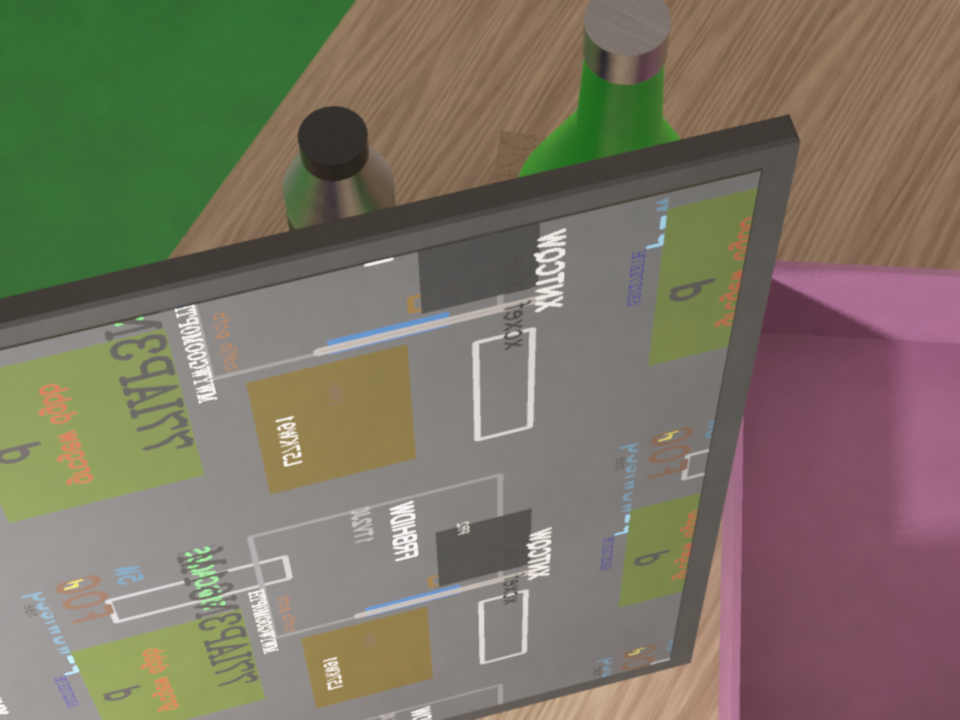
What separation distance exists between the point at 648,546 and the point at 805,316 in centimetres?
35.0

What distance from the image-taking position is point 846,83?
1127mm

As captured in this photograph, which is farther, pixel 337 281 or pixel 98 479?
pixel 98 479

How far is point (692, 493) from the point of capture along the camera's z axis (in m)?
0.686

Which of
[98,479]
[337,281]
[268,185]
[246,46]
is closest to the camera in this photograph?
[337,281]

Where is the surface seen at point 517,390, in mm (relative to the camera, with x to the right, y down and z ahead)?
(10, 8, 594)

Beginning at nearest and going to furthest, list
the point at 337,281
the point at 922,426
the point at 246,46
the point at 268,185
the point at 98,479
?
the point at 337,281, the point at 98,479, the point at 922,426, the point at 268,185, the point at 246,46

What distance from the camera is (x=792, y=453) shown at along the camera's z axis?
40.46 inches

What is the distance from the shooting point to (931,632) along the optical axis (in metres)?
0.986

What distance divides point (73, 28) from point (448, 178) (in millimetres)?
983

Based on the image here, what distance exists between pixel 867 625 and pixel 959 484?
0.082 m

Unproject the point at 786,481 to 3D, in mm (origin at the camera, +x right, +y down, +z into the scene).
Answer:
(139, 55, 1021)

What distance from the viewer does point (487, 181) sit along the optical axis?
3.615 feet

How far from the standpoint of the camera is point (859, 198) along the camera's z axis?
1095mm

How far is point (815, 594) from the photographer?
0.995 metres

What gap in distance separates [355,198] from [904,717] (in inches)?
12.79

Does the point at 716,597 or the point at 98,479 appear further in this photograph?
the point at 716,597

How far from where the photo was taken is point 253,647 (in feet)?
2.295

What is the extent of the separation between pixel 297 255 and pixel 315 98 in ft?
2.058

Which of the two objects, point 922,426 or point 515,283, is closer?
point 515,283

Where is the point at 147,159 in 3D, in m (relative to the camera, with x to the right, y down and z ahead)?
(-0.285, -0.172, 1.934)

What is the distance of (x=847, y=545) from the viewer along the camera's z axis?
1.006 meters

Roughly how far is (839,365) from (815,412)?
0.090 feet
